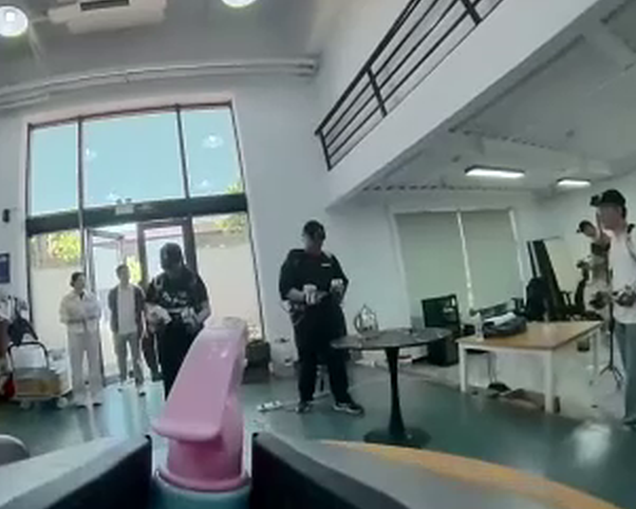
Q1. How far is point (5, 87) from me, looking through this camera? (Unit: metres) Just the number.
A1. 2.48

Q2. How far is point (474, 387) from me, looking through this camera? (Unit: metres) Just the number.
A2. 2.82

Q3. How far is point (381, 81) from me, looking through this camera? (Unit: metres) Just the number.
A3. 3.12

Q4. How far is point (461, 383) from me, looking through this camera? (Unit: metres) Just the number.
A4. 2.77

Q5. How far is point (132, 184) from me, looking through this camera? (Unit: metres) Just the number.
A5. 3.50

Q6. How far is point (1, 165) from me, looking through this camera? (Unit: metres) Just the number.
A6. 2.66

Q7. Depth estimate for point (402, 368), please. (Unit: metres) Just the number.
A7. 3.93

